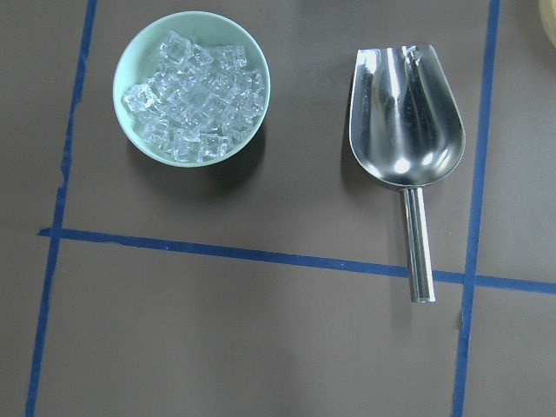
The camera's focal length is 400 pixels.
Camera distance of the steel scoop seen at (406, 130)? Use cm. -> Around 36.5 cm
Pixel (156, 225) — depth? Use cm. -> Around 39.4 cm
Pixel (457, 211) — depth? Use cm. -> Around 38.2 cm
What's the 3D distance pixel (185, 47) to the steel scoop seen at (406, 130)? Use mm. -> Around 214 mm
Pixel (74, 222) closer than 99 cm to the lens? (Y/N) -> Y
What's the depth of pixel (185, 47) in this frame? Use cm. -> Around 36.3 cm
